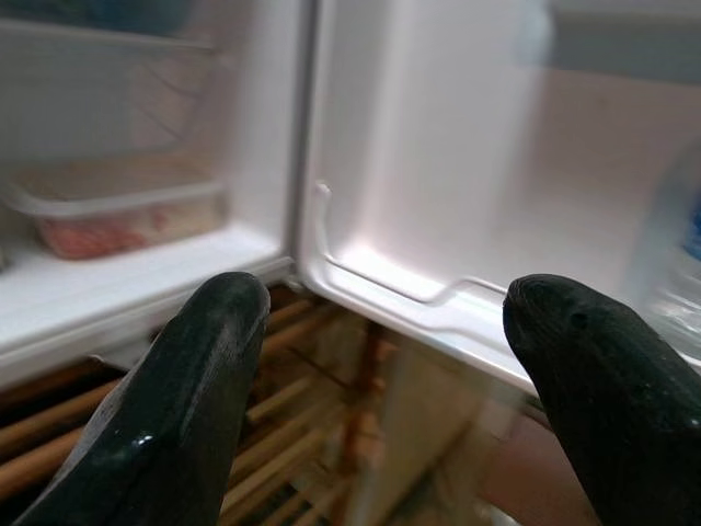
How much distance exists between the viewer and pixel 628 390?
2.50 inches

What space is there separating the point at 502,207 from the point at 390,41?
162 millimetres

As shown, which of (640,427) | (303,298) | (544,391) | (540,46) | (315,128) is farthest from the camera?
(303,298)

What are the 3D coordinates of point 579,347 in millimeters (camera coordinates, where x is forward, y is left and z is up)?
(73, -38, -15)

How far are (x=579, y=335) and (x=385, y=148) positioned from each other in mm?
342

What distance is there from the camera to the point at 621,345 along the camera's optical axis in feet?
0.22

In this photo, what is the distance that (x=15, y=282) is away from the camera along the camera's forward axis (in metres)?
0.35

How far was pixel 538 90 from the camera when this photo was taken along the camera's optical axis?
296 mm

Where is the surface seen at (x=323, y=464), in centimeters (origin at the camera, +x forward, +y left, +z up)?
(85.3, 5.2, -39.8)

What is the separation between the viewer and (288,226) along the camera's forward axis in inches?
17.51

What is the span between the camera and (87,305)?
13.64 inches

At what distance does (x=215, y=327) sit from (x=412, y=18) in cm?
34.1

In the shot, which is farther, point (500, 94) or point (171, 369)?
point (500, 94)

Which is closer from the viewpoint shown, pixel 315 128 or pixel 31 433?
pixel 31 433

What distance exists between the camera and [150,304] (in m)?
0.38

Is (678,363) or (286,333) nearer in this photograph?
(678,363)

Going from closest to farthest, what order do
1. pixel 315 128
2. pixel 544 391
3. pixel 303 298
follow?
1. pixel 544 391
2. pixel 315 128
3. pixel 303 298

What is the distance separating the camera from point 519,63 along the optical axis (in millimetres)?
298

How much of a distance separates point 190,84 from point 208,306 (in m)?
0.45

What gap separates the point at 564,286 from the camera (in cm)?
8.4

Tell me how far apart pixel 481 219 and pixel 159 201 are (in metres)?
0.31

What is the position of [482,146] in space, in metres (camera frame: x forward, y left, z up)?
(0.333, -0.100, 0.085)

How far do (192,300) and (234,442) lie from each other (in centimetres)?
2.8
